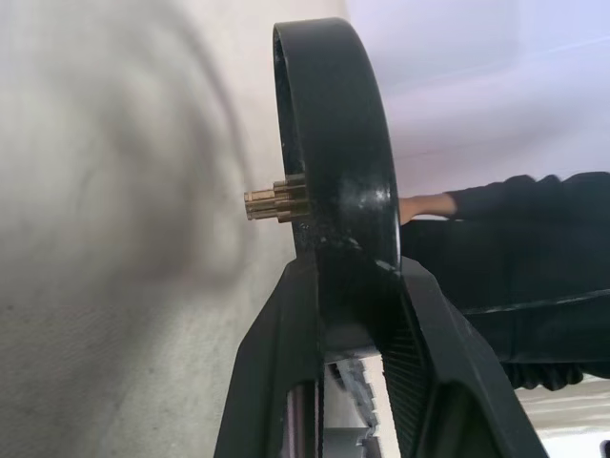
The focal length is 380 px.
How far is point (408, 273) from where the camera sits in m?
0.076

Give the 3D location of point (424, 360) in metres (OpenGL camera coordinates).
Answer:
(0.020, -0.022, -0.062)

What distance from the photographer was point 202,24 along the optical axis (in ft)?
0.527

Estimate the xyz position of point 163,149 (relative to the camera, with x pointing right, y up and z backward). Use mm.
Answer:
(-46, 26, -121)

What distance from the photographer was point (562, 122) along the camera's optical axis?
0.875m

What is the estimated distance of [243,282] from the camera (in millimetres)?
163

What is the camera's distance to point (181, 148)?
131 mm

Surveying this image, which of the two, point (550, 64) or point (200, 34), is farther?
point (550, 64)

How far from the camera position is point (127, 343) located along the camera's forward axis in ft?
0.307

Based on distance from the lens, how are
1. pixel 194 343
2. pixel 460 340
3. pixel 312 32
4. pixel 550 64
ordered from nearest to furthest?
pixel 460 340
pixel 312 32
pixel 194 343
pixel 550 64

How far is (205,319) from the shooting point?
5.08 inches

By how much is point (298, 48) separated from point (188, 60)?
0.082 metres

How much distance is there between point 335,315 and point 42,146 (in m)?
0.072

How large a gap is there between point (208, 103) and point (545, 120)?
38.16 inches

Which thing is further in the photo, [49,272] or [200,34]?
[200,34]

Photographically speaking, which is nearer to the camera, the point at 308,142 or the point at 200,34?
the point at 308,142

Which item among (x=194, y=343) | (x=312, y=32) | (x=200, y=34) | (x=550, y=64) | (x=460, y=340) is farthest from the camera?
(x=550, y=64)

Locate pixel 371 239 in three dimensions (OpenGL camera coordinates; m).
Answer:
(0.013, -0.002, -0.072)

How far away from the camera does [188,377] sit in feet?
0.376

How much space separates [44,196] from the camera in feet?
0.258

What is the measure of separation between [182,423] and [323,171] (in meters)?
0.086

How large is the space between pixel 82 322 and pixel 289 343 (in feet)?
0.164

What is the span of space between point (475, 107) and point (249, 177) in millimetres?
878
